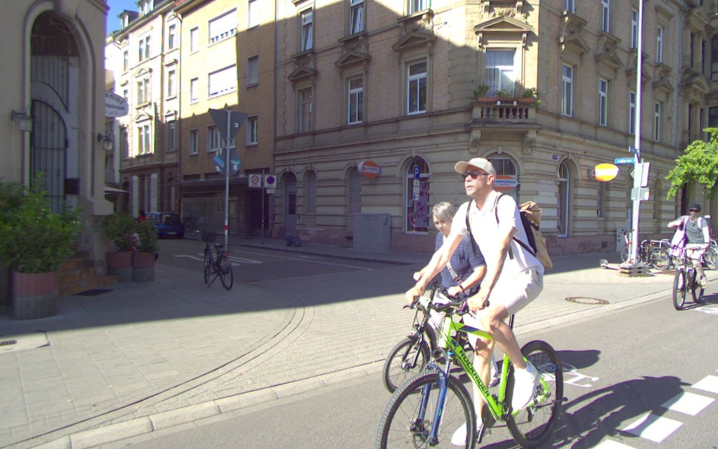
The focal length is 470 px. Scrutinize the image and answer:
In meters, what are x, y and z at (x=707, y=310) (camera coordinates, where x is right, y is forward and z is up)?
(5.83, 7.59, -1.39)

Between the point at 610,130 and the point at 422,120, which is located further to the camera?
the point at 610,130

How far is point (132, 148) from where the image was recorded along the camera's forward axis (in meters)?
38.3

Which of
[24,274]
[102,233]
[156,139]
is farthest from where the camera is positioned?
[156,139]

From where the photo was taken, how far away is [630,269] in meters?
12.4

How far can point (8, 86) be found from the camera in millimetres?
7984

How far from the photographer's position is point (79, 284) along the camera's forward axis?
29.6 feet

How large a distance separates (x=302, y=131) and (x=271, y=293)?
15.2 m

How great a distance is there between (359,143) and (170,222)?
1231 centimetres

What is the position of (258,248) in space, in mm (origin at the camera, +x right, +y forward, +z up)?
(-4335, 20822, -1010)

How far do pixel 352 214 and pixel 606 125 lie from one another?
1172 centimetres

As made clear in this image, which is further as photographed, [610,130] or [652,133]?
[652,133]

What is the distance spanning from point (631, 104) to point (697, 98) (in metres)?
8.31

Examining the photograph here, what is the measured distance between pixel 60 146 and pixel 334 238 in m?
13.1

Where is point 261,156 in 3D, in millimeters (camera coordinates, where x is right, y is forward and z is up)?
(-5337, 26241, 3600)

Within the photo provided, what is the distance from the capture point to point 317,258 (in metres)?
16.8

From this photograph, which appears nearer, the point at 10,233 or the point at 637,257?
the point at 10,233

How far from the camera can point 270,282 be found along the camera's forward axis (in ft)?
36.6

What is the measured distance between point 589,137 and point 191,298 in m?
16.5

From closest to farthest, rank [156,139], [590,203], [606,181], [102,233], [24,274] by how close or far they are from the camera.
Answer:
1. [24,274]
2. [102,233]
3. [590,203]
4. [606,181]
5. [156,139]

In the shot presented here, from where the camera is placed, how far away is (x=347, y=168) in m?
21.5

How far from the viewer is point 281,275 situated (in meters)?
12.4

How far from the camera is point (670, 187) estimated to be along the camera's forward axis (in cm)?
2381
